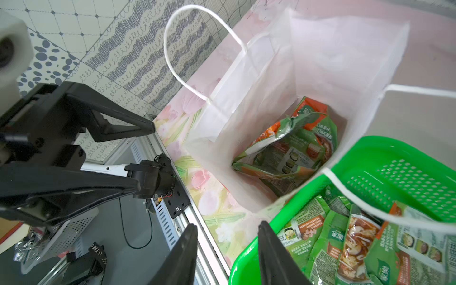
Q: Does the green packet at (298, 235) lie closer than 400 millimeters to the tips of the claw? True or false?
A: true
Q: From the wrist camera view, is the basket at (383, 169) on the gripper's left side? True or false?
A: false
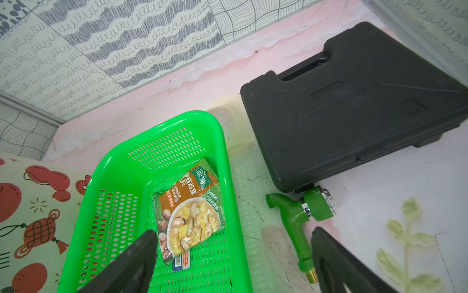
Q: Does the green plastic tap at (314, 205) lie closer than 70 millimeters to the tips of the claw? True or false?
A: false
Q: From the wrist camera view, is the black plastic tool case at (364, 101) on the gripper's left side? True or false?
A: false
